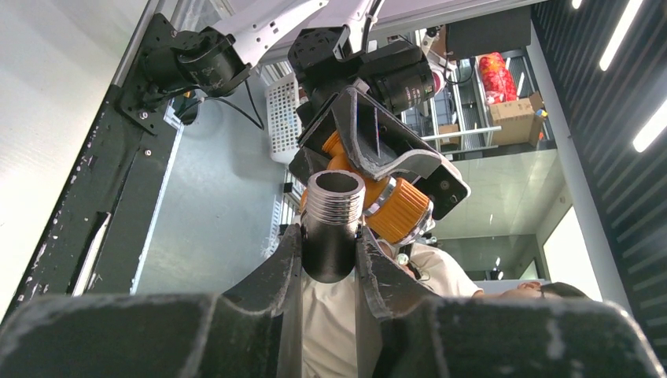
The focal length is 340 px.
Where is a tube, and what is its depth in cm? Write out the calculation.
Location: (329, 235)
Edge pixels: (303, 222), (357, 230)
Size in the image = √((357 - 303)² + (230 - 222)²) = 55 px
Physical size ≈ 2.0 cm
Depth = focal length · physical size / size in the image = 340 · 2.0 / 55 = 12.4 cm
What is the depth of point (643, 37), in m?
2.644
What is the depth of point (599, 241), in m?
3.417
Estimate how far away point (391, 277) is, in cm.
8.7
